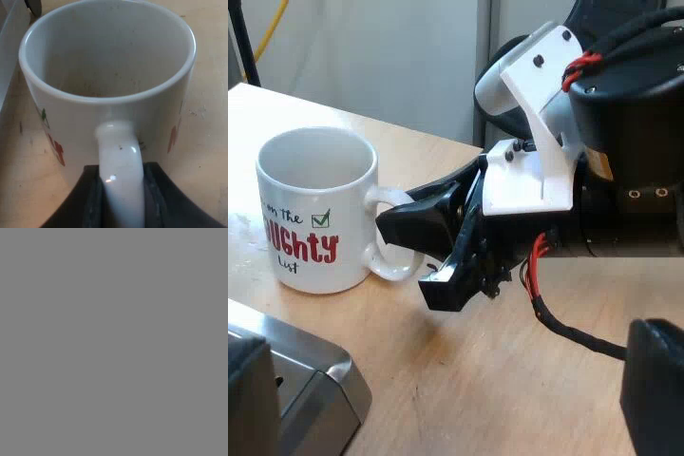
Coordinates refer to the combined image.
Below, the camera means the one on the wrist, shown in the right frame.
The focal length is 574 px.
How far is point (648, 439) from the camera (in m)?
0.111
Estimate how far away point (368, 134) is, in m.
0.574
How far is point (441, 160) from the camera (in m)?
0.543
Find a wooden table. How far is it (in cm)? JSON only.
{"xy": [501, 380], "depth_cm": 37.5}
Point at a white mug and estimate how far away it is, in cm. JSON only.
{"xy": [316, 214], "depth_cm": 36.2}
